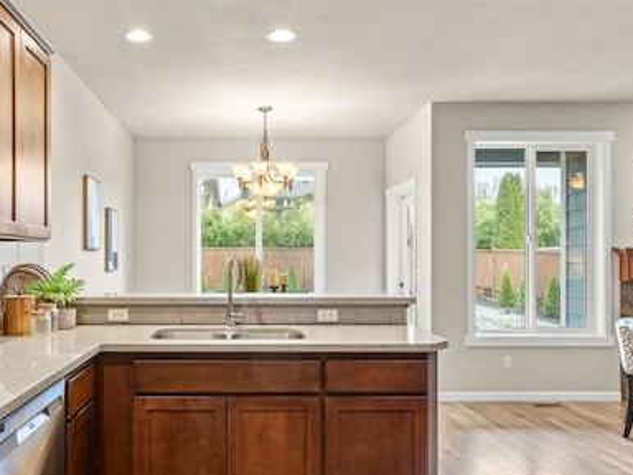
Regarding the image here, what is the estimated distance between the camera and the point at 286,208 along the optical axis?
24.8 feet

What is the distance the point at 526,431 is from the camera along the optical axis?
4690 mm

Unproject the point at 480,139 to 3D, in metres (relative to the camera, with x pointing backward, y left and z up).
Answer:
(-5.73, -1.42, 0.85)

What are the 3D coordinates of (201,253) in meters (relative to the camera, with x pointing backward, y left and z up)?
(-7.39, 1.34, -0.18)

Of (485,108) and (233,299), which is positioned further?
(485,108)

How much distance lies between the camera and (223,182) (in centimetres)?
750

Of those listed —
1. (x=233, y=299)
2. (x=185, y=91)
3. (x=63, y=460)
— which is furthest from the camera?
(x=185, y=91)

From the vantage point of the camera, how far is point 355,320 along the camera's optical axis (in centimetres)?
345

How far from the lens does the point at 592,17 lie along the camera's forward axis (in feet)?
12.3

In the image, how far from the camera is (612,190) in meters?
5.74

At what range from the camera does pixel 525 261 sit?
19.2 feet

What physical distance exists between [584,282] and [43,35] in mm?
4766

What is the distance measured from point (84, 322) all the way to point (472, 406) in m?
3.42

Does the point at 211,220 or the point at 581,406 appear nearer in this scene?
the point at 581,406

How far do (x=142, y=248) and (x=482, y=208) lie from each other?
3.74 m

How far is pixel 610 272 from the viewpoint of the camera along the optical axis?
224 inches

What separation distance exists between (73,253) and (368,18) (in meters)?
2.57

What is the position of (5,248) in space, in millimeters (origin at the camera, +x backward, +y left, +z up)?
(-3203, 1599, -55)

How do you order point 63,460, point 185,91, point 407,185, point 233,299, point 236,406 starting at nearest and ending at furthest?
point 63,460
point 236,406
point 233,299
point 185,91
point 407,185

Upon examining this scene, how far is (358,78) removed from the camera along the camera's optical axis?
4.92 metres

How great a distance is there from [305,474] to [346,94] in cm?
352

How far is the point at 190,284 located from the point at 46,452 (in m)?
5.32

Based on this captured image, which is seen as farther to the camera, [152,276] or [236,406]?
[152,276]
